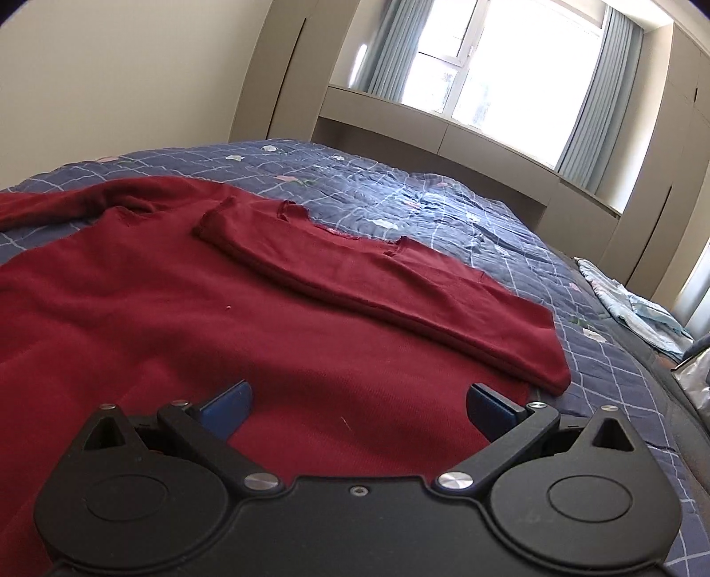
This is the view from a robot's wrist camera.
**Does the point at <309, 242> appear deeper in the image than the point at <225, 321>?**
Yes

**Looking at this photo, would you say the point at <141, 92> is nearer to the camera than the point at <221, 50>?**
Yes

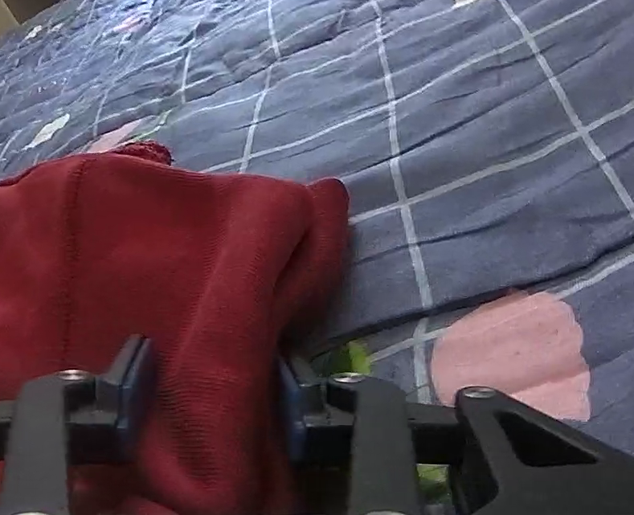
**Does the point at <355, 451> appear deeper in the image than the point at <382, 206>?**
No

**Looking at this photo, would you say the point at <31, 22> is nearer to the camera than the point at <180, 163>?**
No

